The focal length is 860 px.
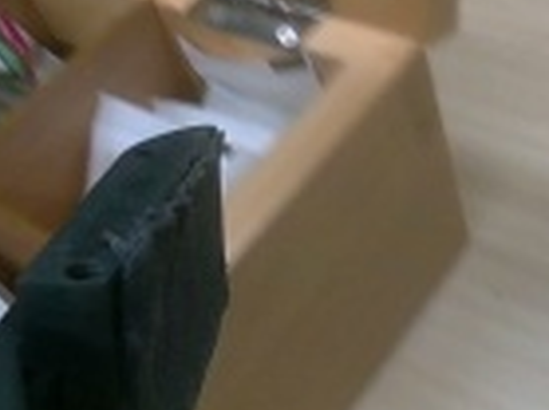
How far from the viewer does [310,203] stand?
0.569 feet

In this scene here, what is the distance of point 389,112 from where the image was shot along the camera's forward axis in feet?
0.604

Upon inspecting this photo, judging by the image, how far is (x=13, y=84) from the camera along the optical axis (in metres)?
0.252

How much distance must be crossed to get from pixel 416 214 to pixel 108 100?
83 mm

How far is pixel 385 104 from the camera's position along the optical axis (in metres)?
0.182

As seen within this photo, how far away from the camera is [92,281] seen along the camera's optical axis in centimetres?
7.0

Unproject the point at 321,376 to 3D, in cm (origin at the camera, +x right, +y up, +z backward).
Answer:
(1.1, -3.9, -20.0)

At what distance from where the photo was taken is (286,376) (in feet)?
0.619

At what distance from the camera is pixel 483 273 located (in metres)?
0.230

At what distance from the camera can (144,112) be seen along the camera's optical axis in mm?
214

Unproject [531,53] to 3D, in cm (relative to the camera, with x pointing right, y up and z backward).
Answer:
(8.7, 5.1, -27.9)

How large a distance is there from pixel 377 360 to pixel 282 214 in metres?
0.067

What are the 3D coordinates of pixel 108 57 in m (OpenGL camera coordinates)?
(-0.042, 0.038, -0.223)

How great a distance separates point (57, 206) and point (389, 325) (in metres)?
0.089

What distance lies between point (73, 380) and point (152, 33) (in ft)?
0.549

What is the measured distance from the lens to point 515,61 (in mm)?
279
